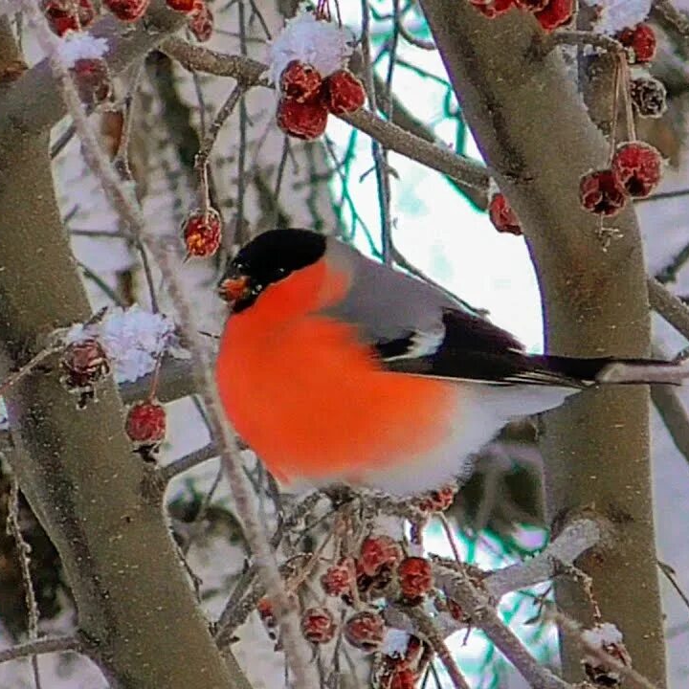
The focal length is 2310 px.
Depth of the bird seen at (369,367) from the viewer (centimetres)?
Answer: About 88.4 centimetres.
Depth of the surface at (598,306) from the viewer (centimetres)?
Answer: About 86.0 centimetres.
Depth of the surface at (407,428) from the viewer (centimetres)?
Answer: About 87.2 centimetres.
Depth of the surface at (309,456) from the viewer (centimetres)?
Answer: About 86.0 centimetres.
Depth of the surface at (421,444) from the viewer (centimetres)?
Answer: About 87.2 centimetres.
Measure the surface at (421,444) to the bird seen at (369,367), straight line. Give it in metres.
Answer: roughly 0.037 metres
